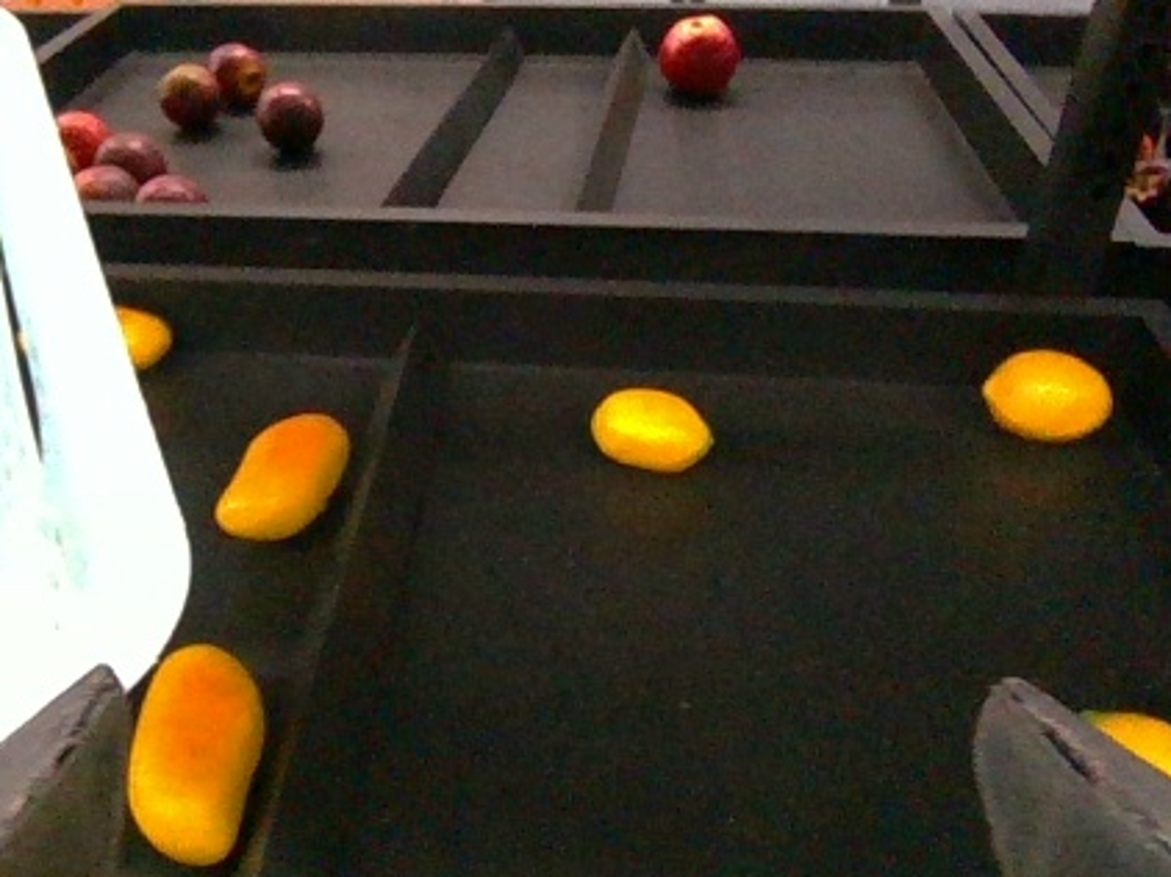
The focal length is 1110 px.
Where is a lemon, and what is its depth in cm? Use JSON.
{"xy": [1044, 395], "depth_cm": 79.6}
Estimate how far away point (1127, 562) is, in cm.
71.4
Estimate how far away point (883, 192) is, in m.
1.152
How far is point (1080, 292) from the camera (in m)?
0.864
